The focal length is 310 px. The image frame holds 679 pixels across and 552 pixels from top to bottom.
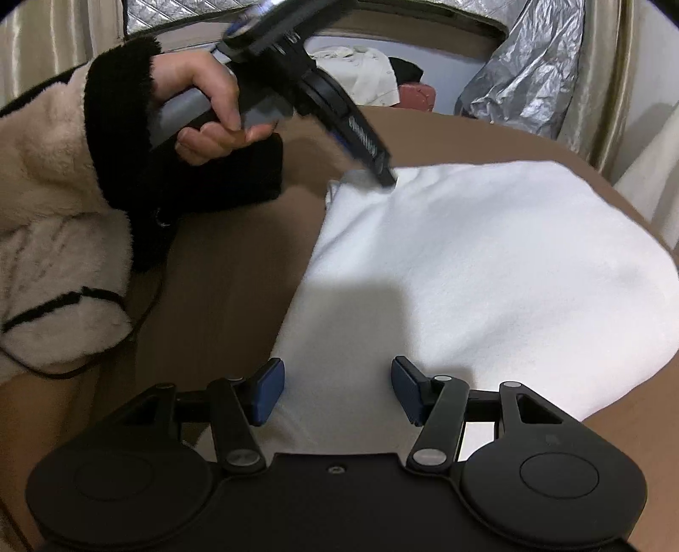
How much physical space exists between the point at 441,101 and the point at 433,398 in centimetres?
122.4

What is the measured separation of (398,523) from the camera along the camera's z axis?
4.0cm

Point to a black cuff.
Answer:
(119, 120)

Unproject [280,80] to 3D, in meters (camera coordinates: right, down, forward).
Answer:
(-0.041, -0.157, 0.188)

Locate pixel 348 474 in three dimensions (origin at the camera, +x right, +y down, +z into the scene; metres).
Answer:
(0.002, 0.034, 0.054)

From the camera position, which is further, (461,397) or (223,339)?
(223,339)

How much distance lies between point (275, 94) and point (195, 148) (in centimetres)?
7.4

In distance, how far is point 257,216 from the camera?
1.055 ft

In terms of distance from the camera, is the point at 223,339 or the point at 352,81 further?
the point at 352,81

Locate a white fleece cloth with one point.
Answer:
(487, 276)

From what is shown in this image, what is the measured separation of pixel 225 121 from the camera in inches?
7.36

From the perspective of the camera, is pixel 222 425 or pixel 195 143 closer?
pixel 222 425

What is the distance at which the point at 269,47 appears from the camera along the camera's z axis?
0.531 ft

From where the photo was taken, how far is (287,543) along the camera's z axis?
37mm

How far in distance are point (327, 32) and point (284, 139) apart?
2.157 feet

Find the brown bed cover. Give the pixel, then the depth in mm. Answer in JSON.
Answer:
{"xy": [221, 297], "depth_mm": 247}

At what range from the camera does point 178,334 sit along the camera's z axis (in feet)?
0.722

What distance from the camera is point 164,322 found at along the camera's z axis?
0.745 ft

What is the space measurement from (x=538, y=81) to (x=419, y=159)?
3.126ft

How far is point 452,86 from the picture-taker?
0.934 metres
